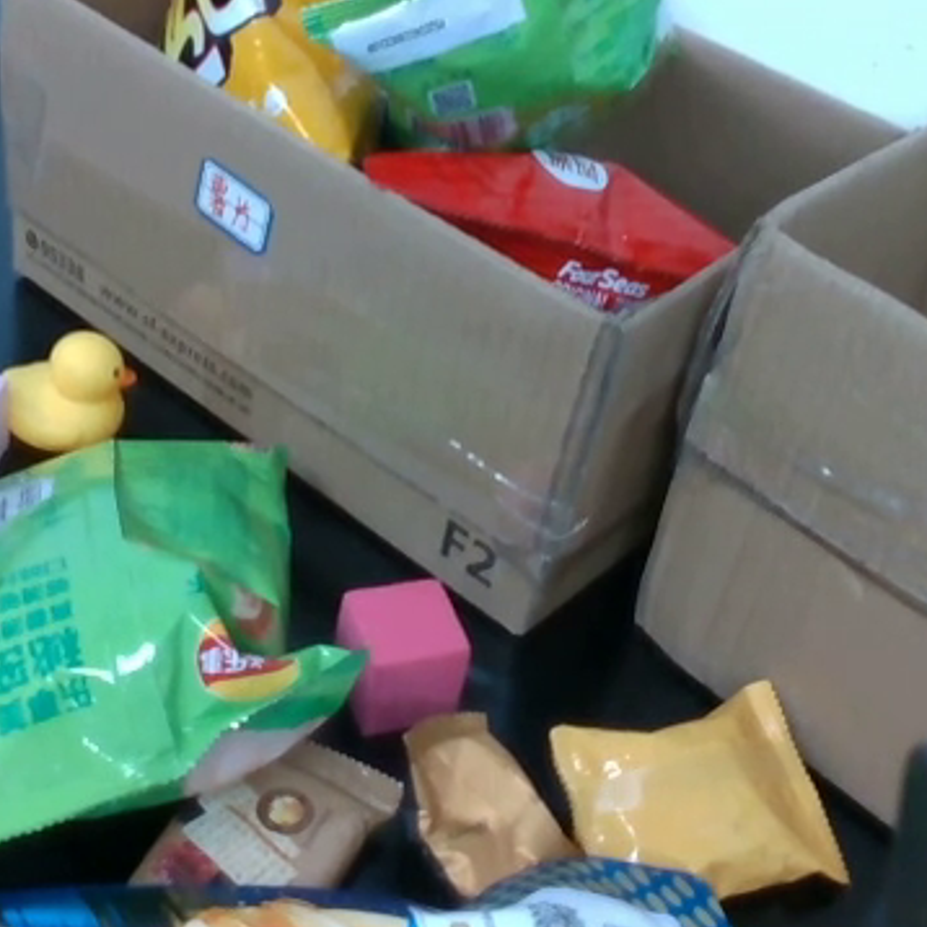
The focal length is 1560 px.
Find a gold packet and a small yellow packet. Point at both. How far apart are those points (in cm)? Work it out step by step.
Gold packet: at (485, 822), depth: about 50.4 cm
Small yellow packet: at (710, 796), depth: about 52.4 cm
Gap in the image plane: about 7.6 cm
Depth gap = 52.4 - 50.4 = 2.0 cm
Distance = sqrt(gap in the image plane^2 + depth gap^2) = sqrt(7.6^2 + 2.0^2) = 7.9 cm
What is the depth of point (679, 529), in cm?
56.8
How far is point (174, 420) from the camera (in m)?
0.66
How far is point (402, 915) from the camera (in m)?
0.43
